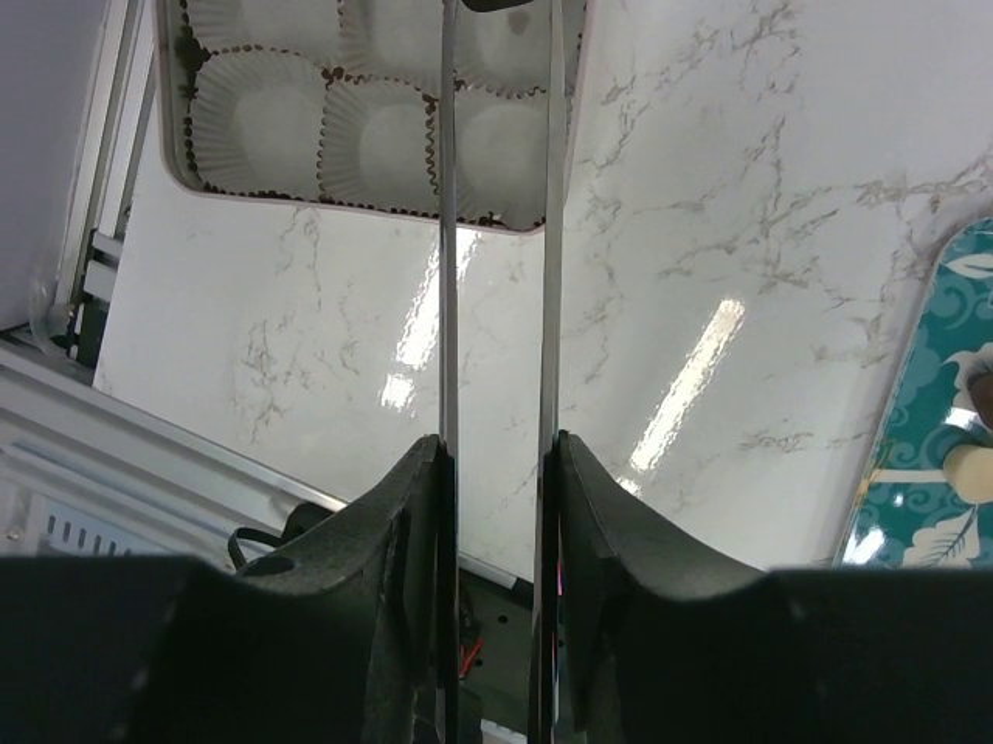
In the photo, does the teal tray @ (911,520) appear to the left of the hand?
[A] Yes
[B] No
B
Would moving the gripper 5 centimeters in its pointing direction leave it still before the teal tray?
[A] No
[B] Yes
B
